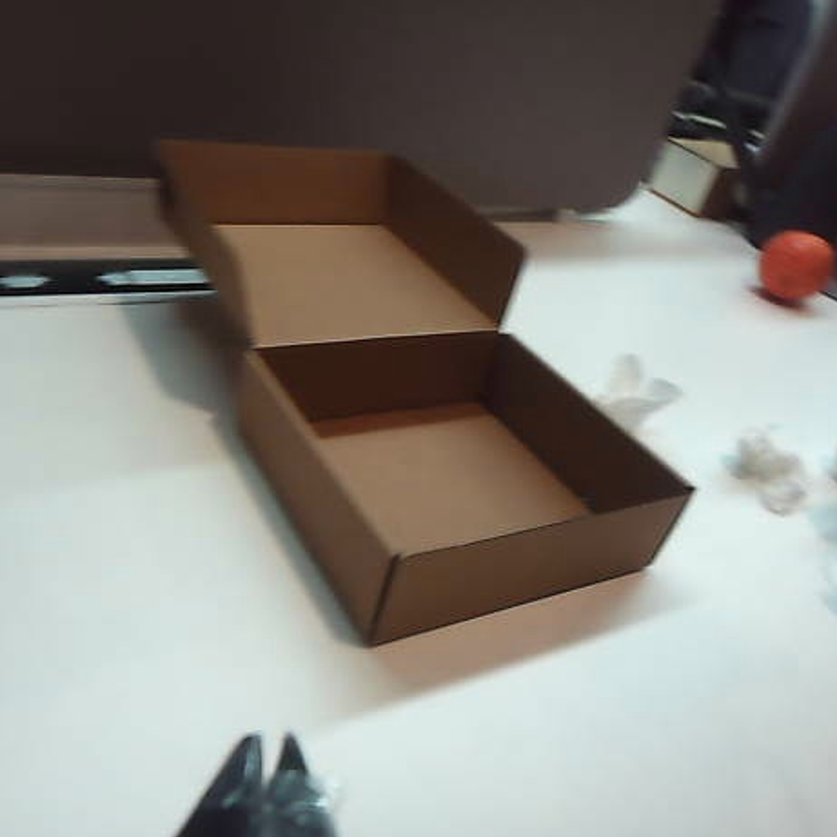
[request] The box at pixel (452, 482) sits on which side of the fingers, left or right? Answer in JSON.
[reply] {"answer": "right"}
